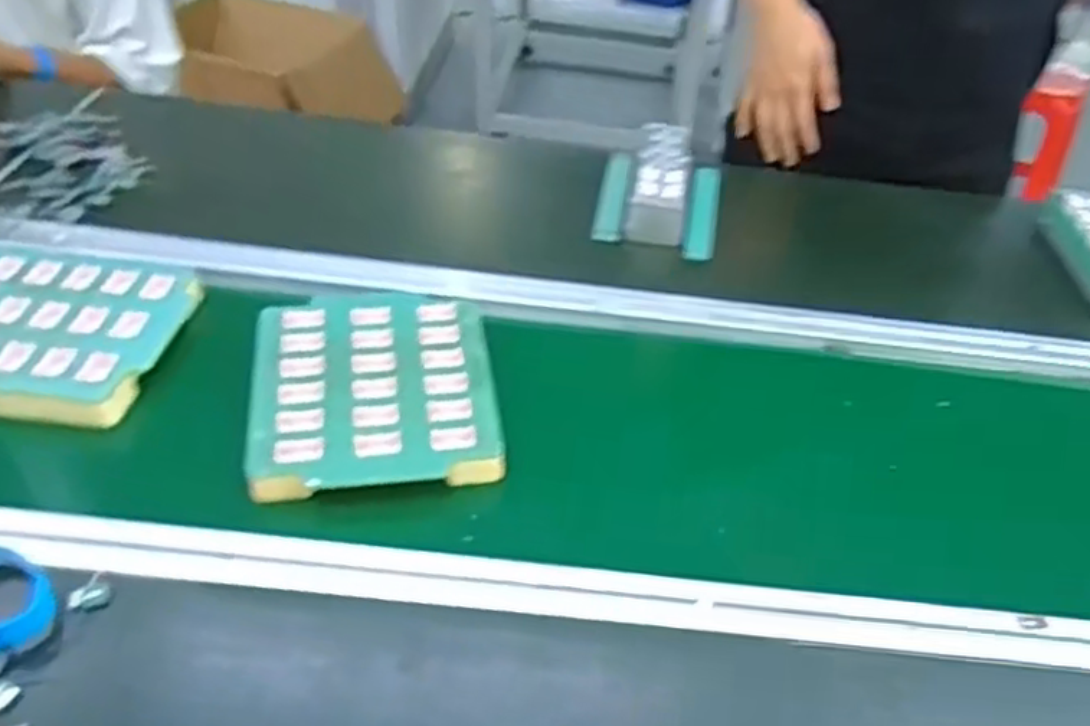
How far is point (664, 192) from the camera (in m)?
0.955
